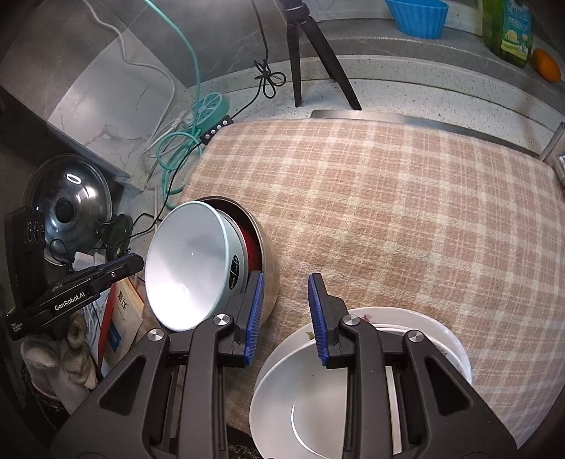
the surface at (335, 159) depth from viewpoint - 24 centimetres
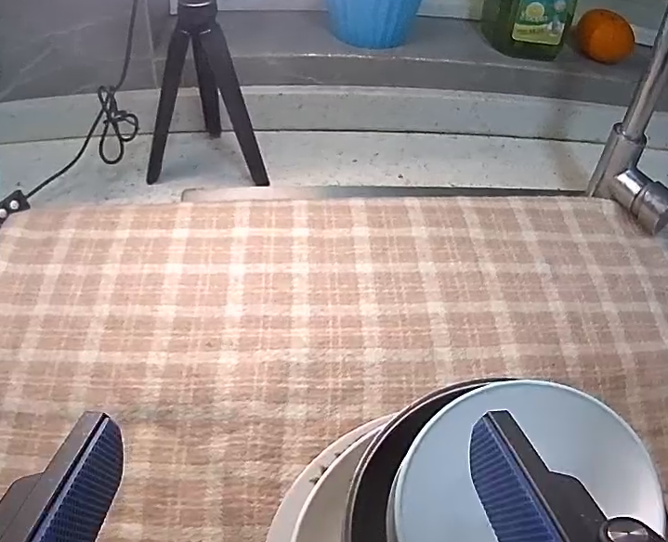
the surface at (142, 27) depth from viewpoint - 50 centimetres
